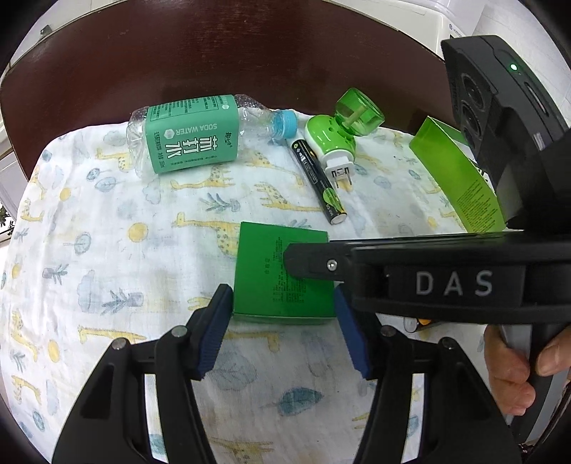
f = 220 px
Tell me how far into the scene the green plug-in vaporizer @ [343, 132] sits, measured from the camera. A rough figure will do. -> About 19 centimeters.
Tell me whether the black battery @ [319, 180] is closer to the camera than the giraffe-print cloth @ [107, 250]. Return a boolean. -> False
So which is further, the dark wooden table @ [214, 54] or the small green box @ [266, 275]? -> The dark wooden table.
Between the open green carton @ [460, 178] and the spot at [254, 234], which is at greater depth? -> The open green carton @ [460, 178].
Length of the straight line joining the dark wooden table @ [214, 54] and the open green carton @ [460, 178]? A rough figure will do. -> About 33 centimeters.
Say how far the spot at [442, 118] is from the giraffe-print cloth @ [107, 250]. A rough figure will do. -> About 48 centimeters.
